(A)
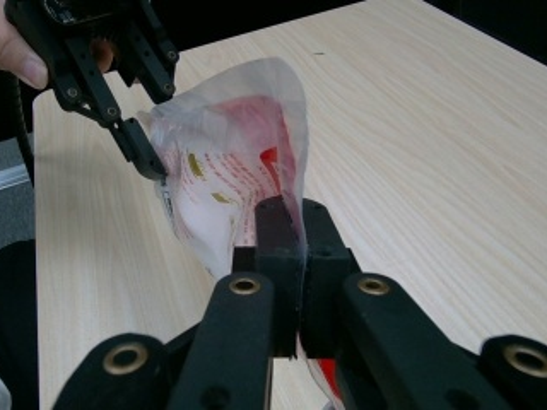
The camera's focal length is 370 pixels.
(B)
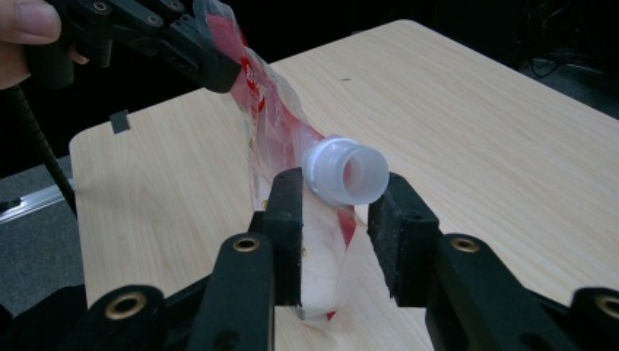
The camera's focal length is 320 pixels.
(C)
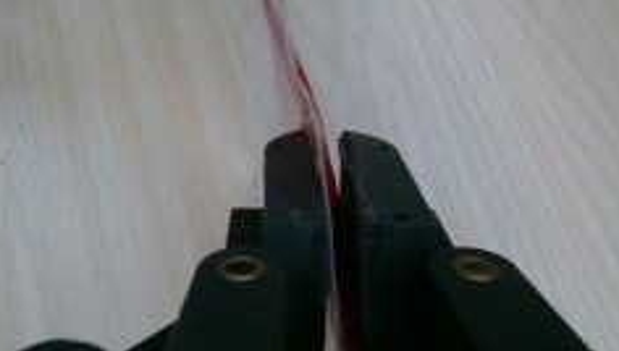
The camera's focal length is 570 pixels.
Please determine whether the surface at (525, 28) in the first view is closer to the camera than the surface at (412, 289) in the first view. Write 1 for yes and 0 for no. 0
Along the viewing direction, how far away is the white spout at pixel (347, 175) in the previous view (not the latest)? about 0.082 m
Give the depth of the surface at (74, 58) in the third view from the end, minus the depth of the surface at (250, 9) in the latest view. -0.095 m
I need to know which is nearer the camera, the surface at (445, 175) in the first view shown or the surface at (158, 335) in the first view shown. the surface at (158, 335) in the first view shown
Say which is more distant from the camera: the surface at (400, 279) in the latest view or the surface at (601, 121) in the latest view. the surface at (601, 121) in the latest view
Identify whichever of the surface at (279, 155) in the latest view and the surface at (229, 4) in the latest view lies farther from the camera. the surface at (229, 4) in the latest view
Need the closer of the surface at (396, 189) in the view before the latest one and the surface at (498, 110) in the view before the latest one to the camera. the surface at (396, 189) in the view before the latest one
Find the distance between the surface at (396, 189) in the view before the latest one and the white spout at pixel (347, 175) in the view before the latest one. about 0.017 m
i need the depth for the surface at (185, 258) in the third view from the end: about 0.309 m
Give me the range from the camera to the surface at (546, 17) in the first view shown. about 1.356 m
